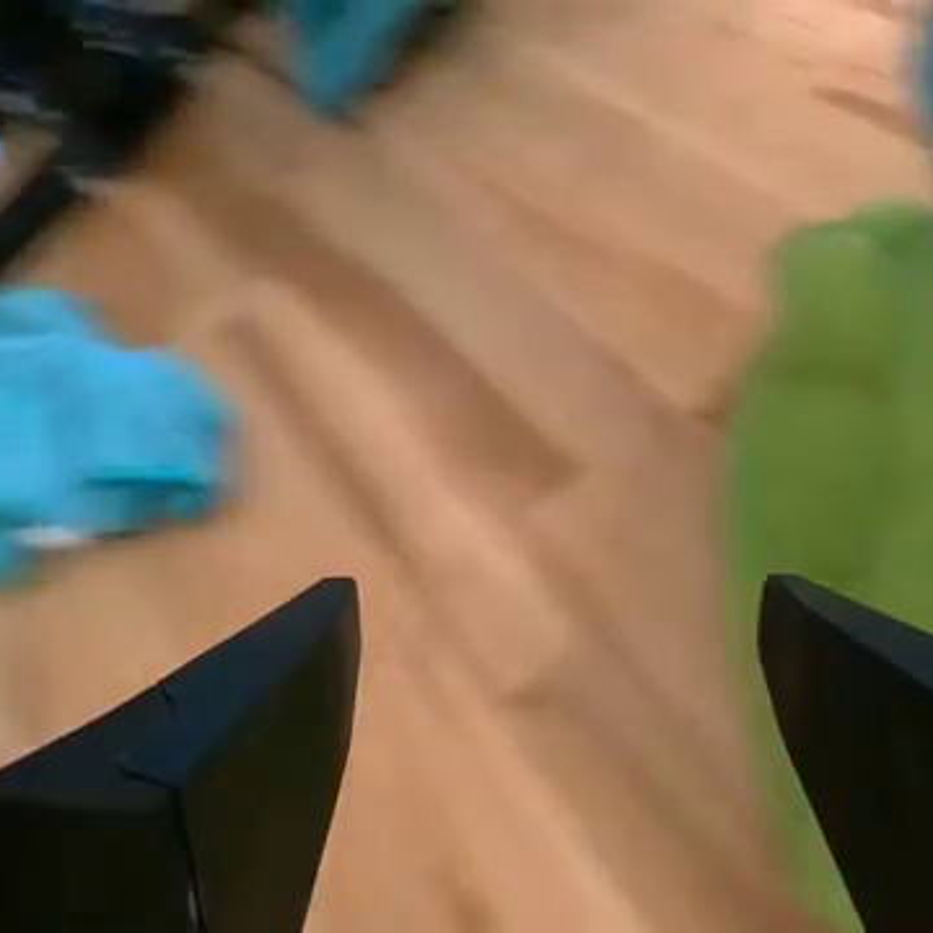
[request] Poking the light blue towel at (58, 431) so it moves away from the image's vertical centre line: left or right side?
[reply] Right.
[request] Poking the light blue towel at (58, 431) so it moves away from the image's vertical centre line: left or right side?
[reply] Right.
